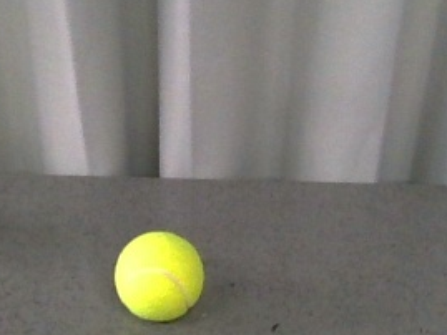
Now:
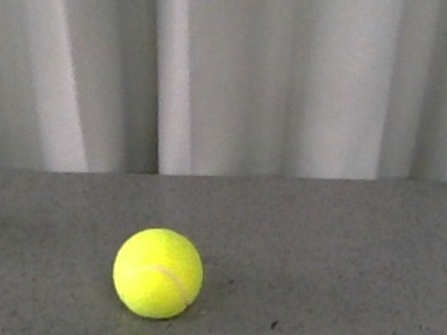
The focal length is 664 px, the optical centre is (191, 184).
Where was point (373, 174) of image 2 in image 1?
[373, 178]
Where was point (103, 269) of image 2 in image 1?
[105, 272]
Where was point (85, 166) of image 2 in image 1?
[87, 169]
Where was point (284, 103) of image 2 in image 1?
[285, 107]
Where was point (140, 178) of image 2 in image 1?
[141, 181]
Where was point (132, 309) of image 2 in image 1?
[133, 311]
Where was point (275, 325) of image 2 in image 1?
[275, 328]
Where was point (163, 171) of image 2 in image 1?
[165, 174]
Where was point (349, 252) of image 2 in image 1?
[350, 255]
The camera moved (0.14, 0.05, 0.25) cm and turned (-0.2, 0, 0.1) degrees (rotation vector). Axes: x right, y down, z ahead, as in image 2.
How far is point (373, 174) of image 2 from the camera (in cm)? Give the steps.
Match in image 1: (373, 178)
Lens distortion: small
With the camera's turn undone = (373, 178) rotated by (0.2, 0, -0.1) degrees = (373, 175)
Parallax in y = 175 - 174 = 1 px, too small to triangulate
Depth ≈ 71.7 cm
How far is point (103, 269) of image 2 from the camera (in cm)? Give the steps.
Match in image 1: (105, 272)
Lens distortion: small
With the camera's turn undone = (105, 272) rotated by (0.2, 0, -0.1) degrees = (105, 270)
Parallax in x = 105 - 103 = 2 px, too small to triangulate
Depth ≈ 56.4 cm
